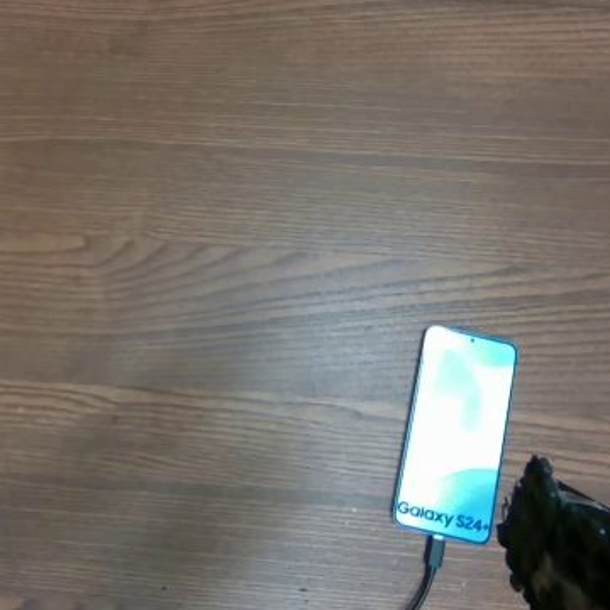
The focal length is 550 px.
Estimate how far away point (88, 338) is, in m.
0.45
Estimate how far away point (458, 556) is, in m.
0.42
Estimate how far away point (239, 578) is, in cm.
41.6
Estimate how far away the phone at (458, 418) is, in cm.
42.6
